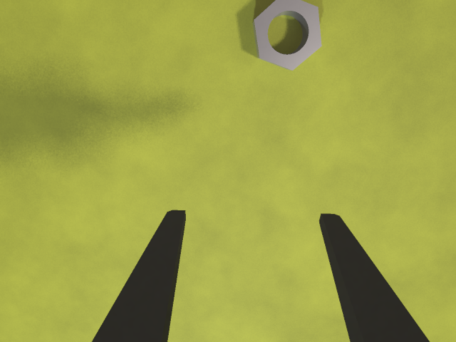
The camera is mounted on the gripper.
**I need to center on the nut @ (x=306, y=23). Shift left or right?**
Right.

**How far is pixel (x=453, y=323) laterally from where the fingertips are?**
18.5 centimetres right.

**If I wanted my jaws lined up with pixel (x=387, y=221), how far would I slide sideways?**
11.4 centimetres right.

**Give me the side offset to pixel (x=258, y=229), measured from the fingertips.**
1.3 centimetres right.

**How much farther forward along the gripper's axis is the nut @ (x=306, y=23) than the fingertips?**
~12.5 centimetres.

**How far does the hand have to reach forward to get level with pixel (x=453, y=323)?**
~6.7 centimetres.

